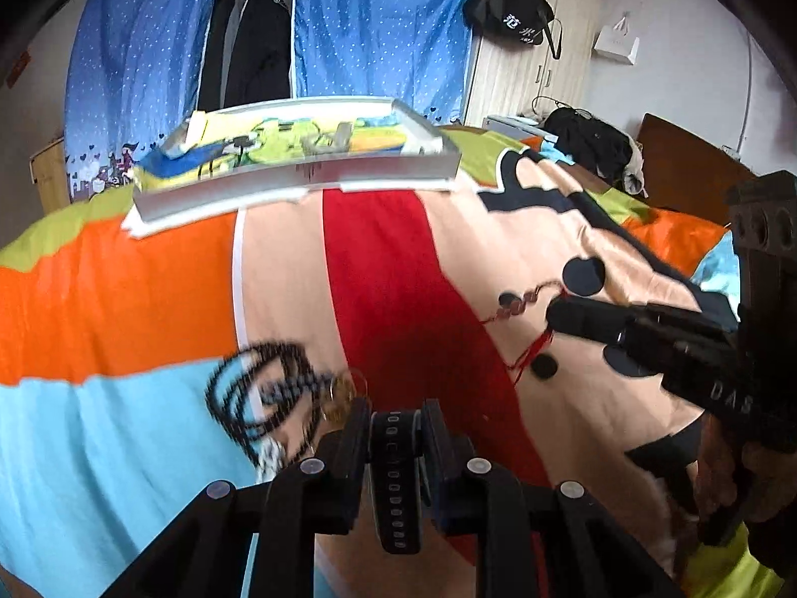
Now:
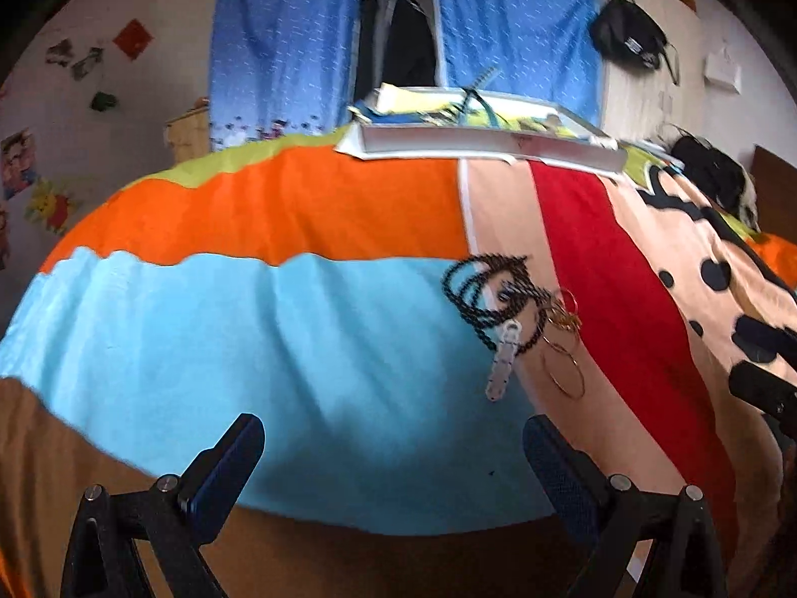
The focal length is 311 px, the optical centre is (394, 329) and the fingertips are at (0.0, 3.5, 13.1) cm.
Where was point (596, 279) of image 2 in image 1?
[400, 337]
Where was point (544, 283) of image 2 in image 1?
[329, 362]
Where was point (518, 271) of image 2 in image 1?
[294, 356]
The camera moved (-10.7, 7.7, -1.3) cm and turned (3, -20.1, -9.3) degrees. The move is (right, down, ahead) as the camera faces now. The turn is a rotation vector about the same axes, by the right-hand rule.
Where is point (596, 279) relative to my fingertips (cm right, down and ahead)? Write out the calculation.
In image 1: (400, 337)
Lens distortion: too large to triangulate
Estimated depth ~ 24.4 cm
Right of the camera ~ 19.1 cm
Down from the camera ~ -4.7 cm
Offset = (right, down, depth) - fingertips = (19.1, -4.7, 24.4) - (0.0, 3.5, 13.1) = (19.1, -8.2, 11.3) cm
Between the fingers? no
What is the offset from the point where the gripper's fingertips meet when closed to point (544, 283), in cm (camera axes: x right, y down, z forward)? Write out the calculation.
In image 1: (329, 362)
Lens distortion: too large to triangulate
Estimated depth ~ 25.3 cm
Right of the camera ~ 13.5 cm
Down from the camera ~ -4.1 cm
Offset = (right, down, depth) - fingertips = (13.5, -4.1, 25.3) - (0.0, 3.5, 13.1) = (13.5, -7.6, 12.2) cm
Between the fingers? no
